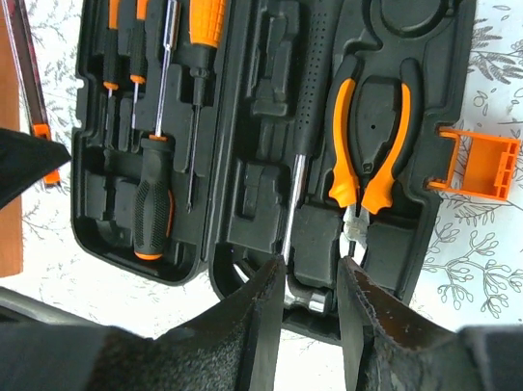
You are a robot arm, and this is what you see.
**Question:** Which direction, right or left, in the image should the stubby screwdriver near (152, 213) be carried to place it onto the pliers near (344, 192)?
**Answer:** right

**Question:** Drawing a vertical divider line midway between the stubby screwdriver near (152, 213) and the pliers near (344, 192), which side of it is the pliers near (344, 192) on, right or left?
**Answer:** right

